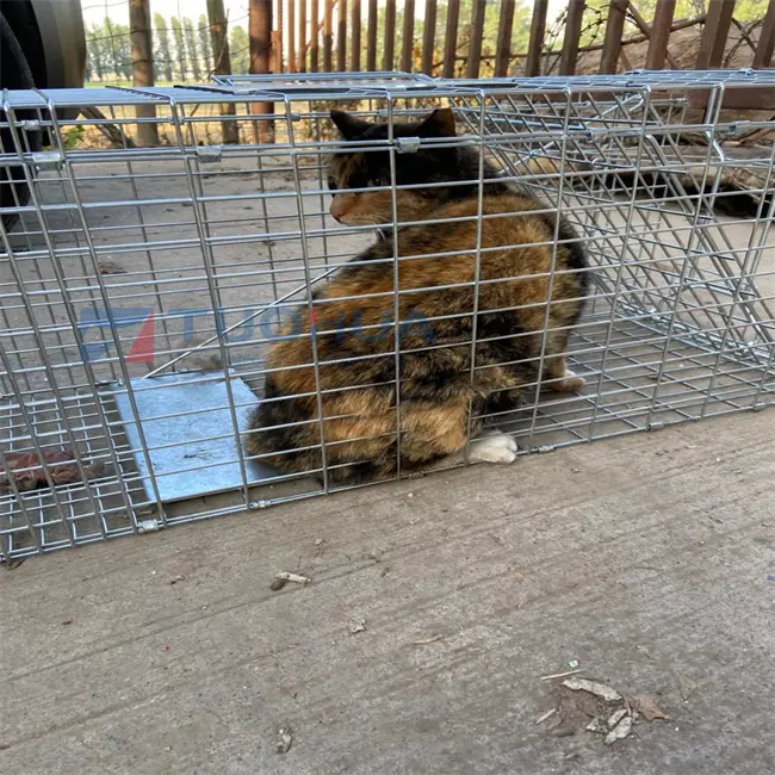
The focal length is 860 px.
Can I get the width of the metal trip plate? 5.8 inches
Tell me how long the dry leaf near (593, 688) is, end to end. Roughly 1.7 inches at its longest.
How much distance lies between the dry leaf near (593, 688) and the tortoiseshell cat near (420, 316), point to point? About 13.7 inches, straight-line.
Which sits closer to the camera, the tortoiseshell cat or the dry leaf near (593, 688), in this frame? Going with the dry leaf.
